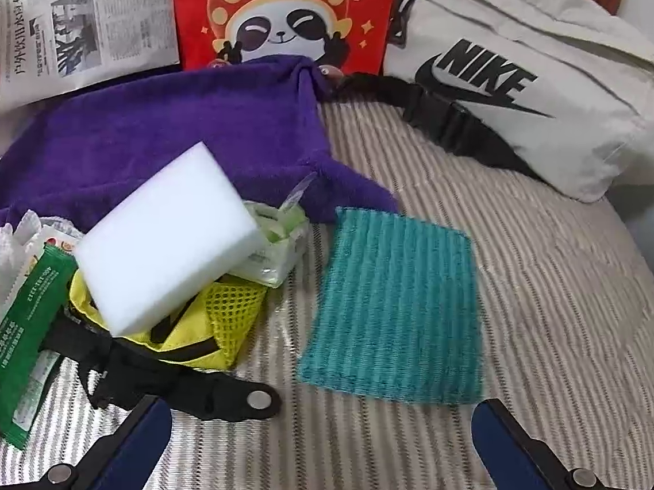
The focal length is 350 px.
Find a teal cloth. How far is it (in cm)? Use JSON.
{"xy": [393, 309], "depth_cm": 17.5}
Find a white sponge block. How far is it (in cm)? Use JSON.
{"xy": [169, 240], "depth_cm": 13.2}
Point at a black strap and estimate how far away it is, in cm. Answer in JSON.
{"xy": [177, 384], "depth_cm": 15.7}
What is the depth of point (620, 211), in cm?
29.1
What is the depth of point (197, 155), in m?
0.134
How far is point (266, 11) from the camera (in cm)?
26.7
